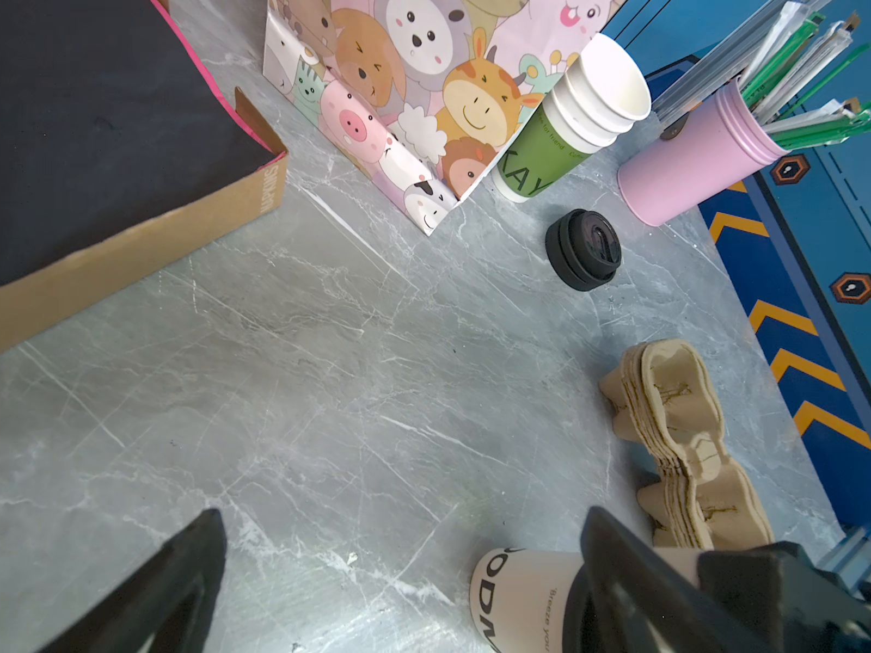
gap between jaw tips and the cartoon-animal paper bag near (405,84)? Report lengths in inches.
10.6 inches
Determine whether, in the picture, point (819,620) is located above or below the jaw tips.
below
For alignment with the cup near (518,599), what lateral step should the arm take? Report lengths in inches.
right by 2.7 inches
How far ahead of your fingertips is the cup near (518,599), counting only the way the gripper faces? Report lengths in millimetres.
68 millimetres
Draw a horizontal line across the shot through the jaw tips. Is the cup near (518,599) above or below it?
below
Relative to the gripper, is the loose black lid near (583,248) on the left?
nope
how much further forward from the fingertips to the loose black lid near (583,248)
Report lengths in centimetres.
33.3 centimetres
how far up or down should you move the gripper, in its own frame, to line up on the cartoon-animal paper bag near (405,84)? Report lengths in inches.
up by 4.4 inches
